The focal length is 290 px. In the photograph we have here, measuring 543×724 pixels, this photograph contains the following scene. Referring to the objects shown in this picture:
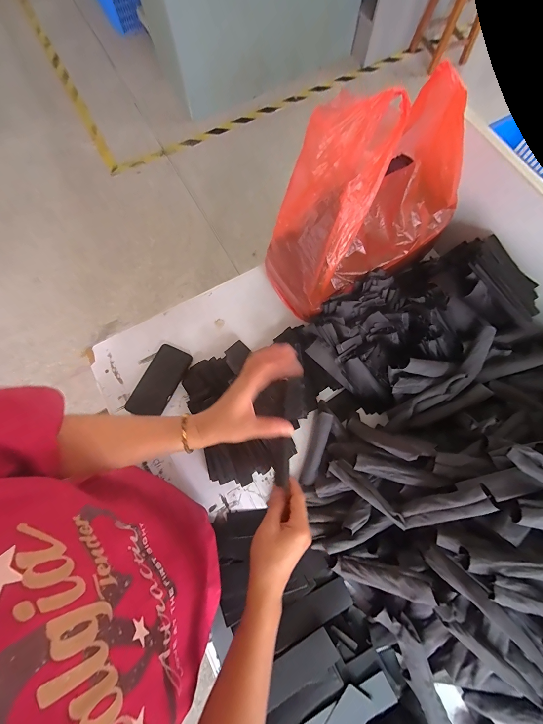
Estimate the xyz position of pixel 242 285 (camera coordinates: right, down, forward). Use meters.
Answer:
(-0.071, -0.185, 0.714)

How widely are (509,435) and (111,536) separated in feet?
1.949

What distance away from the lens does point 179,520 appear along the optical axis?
432 millimetres

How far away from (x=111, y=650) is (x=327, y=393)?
516mm

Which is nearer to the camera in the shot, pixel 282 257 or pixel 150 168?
pixel 282 257

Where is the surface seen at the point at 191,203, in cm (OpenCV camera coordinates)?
(-45.0, -89.3, 166.0)

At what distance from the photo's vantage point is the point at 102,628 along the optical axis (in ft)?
0.695

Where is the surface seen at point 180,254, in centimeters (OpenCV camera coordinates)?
(-50.7, -59.7, 163.6)

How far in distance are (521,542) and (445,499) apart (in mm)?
97

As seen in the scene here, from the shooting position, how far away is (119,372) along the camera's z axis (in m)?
0.664

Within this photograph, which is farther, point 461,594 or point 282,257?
point 282,257

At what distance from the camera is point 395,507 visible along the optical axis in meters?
0.511

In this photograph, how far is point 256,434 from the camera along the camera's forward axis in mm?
383

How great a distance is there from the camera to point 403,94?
37.8 centimetres

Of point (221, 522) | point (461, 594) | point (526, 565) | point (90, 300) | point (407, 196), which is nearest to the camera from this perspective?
point (526, 565)

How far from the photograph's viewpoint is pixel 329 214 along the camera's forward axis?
51.1cm

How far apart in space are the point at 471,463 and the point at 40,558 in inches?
21.43

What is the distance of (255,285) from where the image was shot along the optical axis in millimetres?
711

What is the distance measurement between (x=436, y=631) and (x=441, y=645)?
0.030m

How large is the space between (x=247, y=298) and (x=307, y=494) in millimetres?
451

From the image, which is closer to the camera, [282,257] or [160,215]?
[282,257]

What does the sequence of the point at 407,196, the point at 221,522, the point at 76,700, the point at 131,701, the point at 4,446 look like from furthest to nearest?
1. the point at 221,522
2. the point at 407,196
3. the point at 4,446
4. the point at 131,701
5. the point at 76,700

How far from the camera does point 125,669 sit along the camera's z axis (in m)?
0.211
